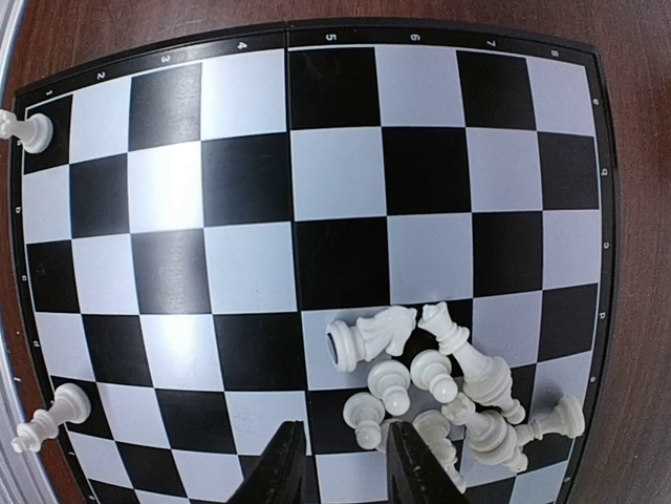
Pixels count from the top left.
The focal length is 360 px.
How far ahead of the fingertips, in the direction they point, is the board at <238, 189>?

Around 5.5 centimetres.

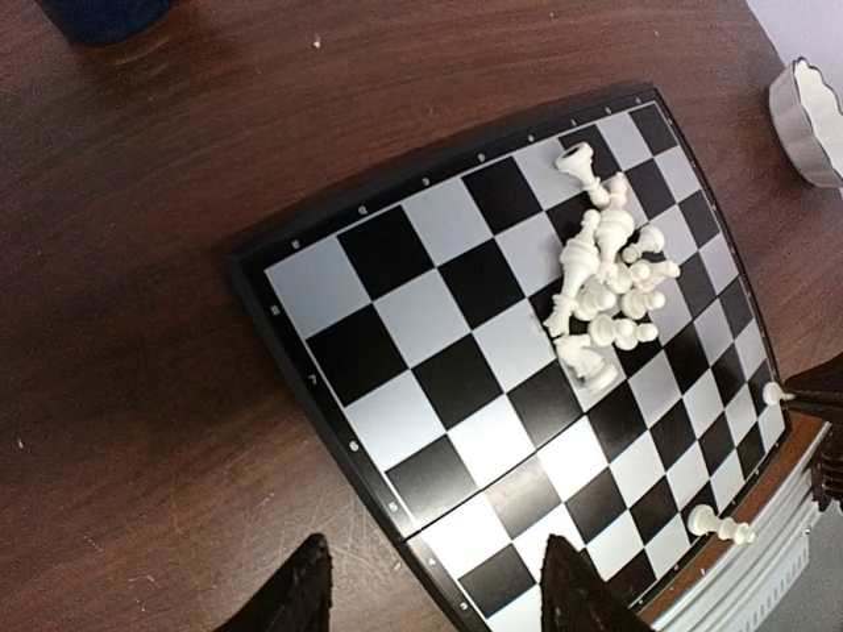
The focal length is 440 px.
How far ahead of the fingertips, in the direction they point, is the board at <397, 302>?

Around 10.9 centimetres.

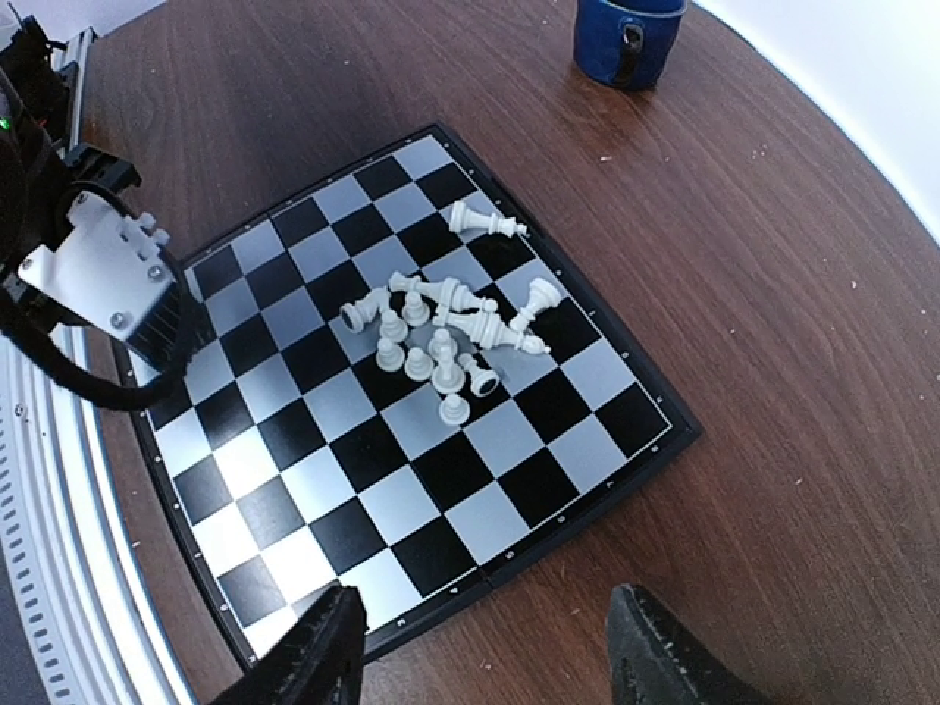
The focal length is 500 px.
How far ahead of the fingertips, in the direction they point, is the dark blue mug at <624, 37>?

Around 30.7 centimetres.

